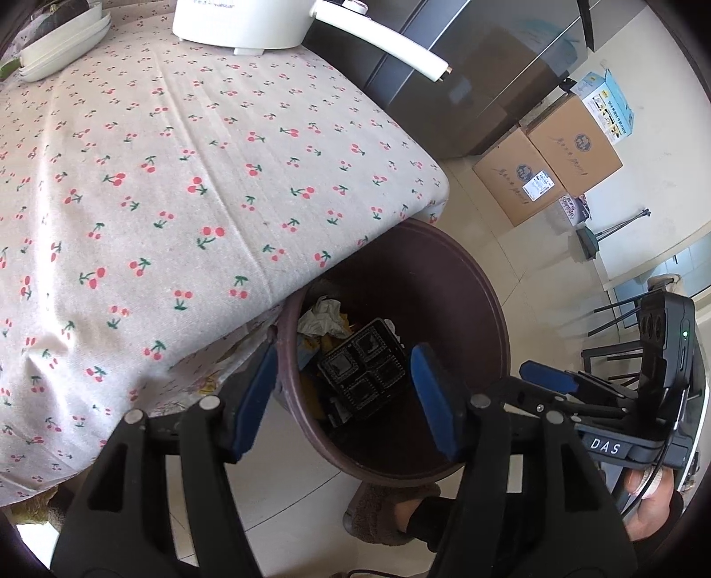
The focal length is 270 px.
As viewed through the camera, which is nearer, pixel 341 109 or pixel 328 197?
pixel 328 197

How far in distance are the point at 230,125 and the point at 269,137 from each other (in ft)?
0.121

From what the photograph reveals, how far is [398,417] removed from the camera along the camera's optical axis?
35.8cm

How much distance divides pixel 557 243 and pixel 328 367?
162.8 centimetres

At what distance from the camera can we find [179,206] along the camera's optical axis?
5.67 inches

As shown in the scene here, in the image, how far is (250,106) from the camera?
211mm

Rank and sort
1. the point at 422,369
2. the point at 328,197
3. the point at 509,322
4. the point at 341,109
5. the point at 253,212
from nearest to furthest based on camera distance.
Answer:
the point at 422,369
the point at 253,212
the point at 328,197
the point at 341,109
the point at 509,322

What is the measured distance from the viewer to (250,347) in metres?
0.302

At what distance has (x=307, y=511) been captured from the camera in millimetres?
357

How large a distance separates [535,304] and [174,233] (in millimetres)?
1129

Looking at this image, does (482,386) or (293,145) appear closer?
(293,145)

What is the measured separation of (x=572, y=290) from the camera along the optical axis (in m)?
1.179

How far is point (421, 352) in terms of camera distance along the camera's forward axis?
0.349 feet

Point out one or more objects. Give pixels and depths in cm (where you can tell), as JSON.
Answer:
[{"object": "grey fridge", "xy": [467, 80], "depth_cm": 42.2}, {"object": "long handle", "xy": [385, 41]}, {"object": "black four-cell plastic tray", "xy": [362, 371], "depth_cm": 40.0}, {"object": "dark brown round trash bin", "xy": [489, 303], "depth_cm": 29.4}, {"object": "cherry-print cloth", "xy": [177, 177], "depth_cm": 15.1}]

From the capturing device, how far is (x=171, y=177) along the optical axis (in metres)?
0.149

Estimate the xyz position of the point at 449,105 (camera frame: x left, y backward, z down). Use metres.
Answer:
(-0.242, -0.501, -0.402)

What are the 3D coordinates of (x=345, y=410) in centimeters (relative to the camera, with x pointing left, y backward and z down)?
(-0.2, -39.6, 20.5)

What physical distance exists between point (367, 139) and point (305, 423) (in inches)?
10.41
